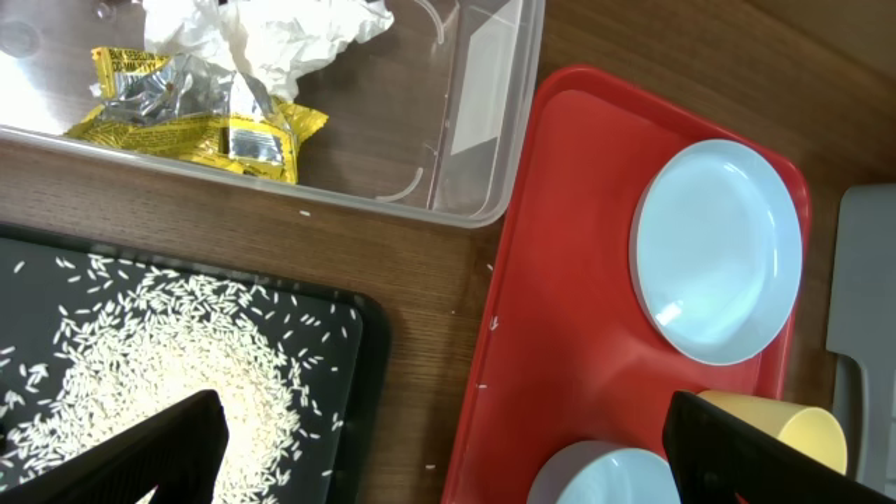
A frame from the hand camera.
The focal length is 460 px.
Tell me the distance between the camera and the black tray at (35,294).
Roughly 235 mm
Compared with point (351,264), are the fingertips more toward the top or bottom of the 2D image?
Bottom
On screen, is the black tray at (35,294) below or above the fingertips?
Above
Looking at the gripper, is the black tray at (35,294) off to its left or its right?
Left
